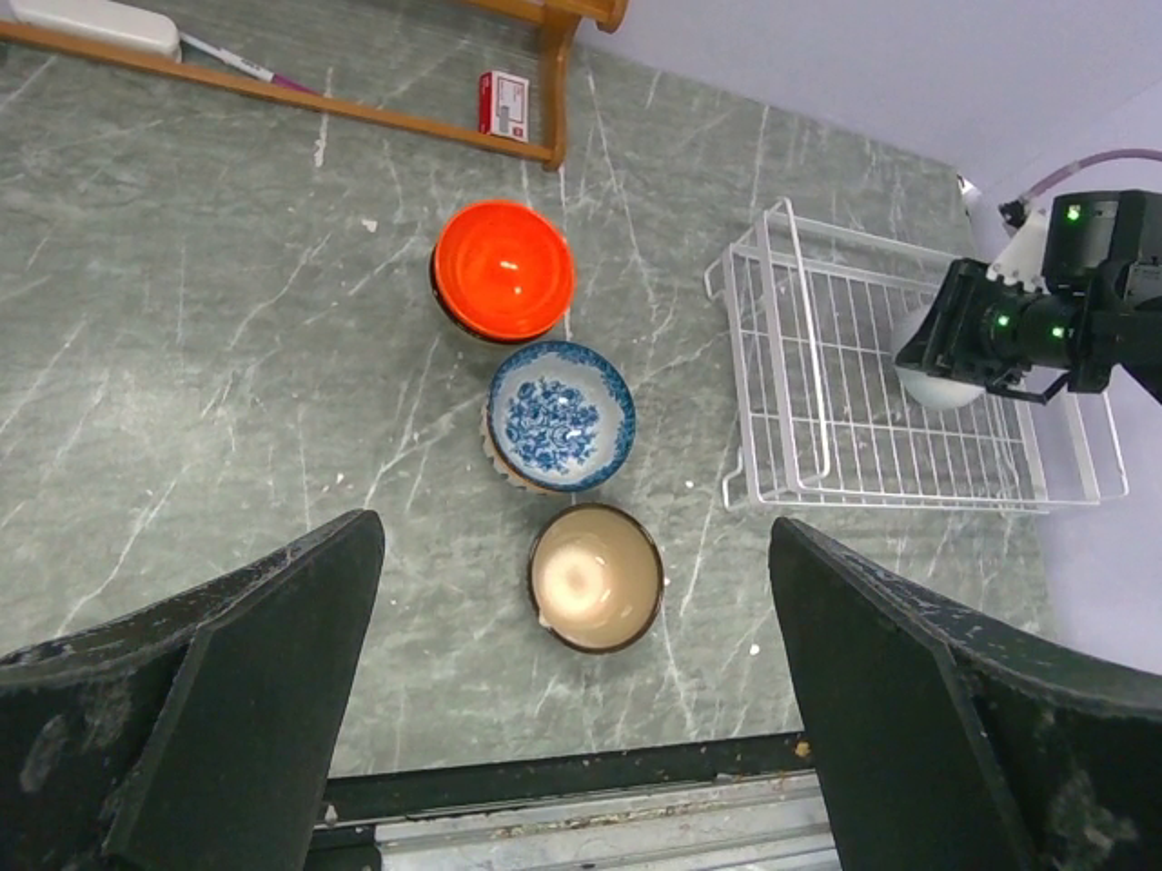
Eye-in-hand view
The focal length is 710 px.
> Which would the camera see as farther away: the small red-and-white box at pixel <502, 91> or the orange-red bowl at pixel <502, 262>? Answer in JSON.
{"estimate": "small red-and-white box"}
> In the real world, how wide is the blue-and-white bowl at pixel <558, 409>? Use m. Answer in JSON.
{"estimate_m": 0.118}
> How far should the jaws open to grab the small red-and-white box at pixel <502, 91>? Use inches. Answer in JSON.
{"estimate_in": 1.8}
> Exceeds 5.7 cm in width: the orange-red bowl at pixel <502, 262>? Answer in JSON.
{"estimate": true}
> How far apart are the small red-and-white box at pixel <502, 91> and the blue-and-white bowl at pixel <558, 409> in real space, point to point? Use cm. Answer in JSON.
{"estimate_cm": 31.8}
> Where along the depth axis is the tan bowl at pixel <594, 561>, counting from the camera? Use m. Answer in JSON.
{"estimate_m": 0.585}
